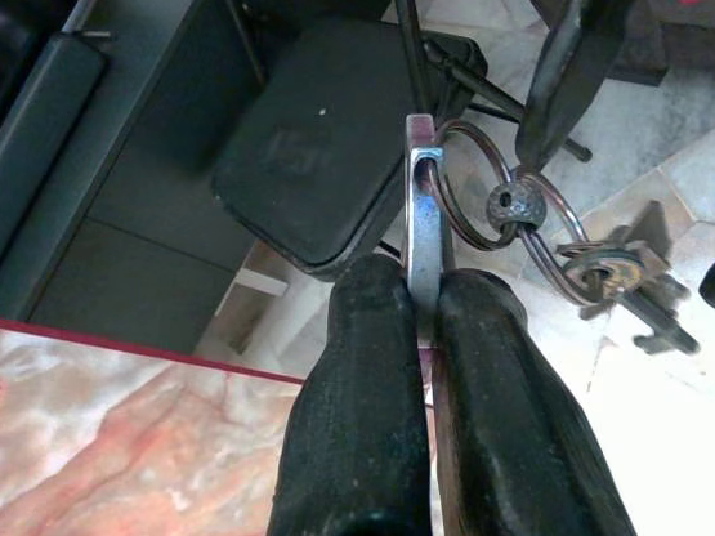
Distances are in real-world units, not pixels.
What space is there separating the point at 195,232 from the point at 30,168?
0.895 feet

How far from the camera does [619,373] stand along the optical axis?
810mm

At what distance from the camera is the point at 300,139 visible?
0.840 m

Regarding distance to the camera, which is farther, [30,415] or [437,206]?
[30,415]

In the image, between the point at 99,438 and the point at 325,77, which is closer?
the point at 99,438

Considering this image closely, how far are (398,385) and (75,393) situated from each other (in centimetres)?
34.2

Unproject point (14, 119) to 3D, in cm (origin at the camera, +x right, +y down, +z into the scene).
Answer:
(-54.1, -23.5, 83.7)

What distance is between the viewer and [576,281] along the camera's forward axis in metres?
0.106

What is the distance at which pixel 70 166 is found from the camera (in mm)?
887

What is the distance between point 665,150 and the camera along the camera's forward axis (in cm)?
85.1

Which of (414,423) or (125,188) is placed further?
(125,188)

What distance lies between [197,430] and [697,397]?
0.703 meters

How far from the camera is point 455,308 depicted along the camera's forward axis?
80mm

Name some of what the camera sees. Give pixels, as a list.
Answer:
- keys (582, 263)

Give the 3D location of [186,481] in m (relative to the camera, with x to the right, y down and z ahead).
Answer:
(-0.133, 0.167, 0.414)

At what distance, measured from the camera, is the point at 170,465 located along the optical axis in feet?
1.320

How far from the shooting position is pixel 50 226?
877mm

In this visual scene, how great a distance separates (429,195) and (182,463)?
0.385 m
